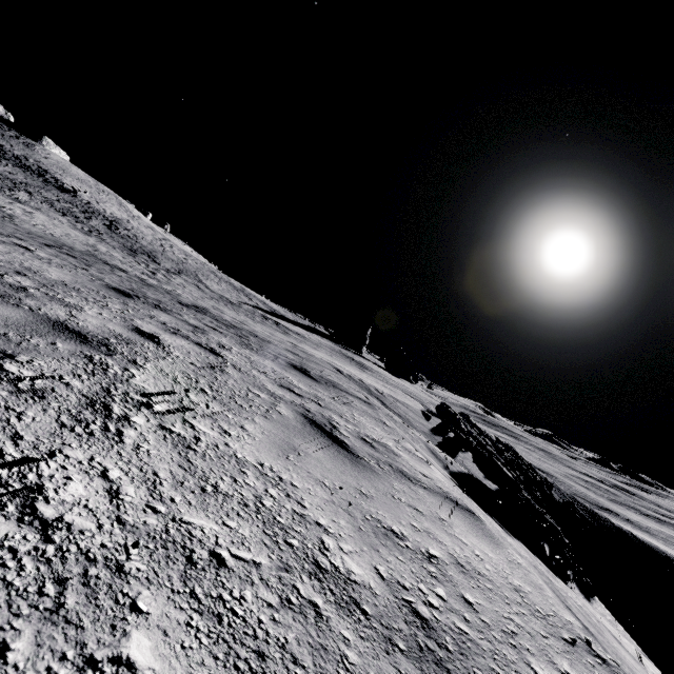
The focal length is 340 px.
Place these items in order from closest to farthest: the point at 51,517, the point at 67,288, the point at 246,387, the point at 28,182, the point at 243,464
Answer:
the point at 51,517
the point at 243,464
the point at 246,387
the point at 67,288
the point at 28,182

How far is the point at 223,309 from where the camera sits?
2055cm

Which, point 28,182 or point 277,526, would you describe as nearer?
point 277,526

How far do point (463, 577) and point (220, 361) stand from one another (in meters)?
3.53

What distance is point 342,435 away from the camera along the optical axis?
12.9ft

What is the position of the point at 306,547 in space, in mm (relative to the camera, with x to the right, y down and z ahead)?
(-146, 1022, 1640)

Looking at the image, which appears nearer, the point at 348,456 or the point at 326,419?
the point at 348,456

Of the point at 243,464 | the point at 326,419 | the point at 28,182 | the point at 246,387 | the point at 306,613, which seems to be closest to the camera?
the point at 306,613

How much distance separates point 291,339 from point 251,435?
1927 centimetres

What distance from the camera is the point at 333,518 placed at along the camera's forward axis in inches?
80.7

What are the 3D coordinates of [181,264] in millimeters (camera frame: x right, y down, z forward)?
(-18495, -8589, 40125)

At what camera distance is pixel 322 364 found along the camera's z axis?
490 inches

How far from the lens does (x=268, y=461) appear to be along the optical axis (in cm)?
234

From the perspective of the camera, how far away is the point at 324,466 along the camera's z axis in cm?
279

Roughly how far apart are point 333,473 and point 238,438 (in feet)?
2.70

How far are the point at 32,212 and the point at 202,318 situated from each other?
20.4 m

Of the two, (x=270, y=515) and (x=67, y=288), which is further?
(x=67, y=288)

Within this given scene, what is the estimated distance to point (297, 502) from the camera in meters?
2.01

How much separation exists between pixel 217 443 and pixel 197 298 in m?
18.7

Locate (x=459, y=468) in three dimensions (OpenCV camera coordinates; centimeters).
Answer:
(335, 358, 920)

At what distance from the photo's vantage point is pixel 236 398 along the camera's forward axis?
3332 mm

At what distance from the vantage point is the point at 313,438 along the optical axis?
3.31 metres

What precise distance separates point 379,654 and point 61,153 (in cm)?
9255
